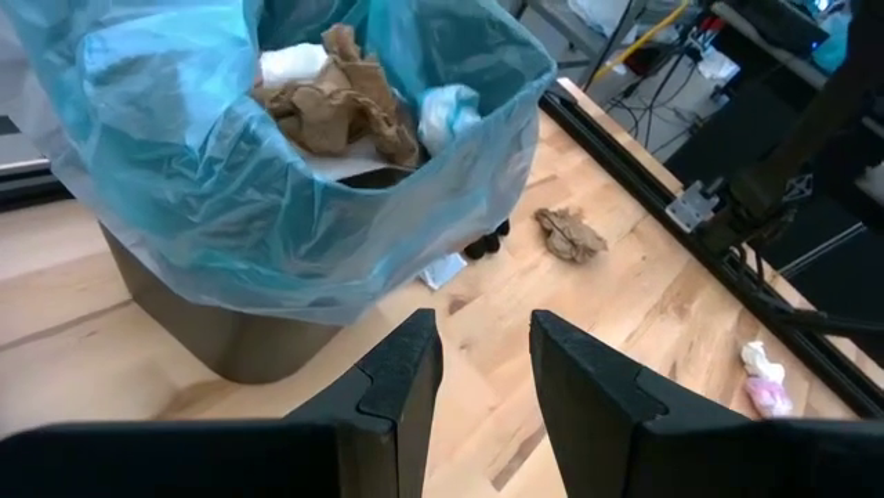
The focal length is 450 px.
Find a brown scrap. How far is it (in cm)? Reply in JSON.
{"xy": [575, 242], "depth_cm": 53.4}
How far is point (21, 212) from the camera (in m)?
0.306
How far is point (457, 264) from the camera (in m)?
0.447
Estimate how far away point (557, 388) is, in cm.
8.6
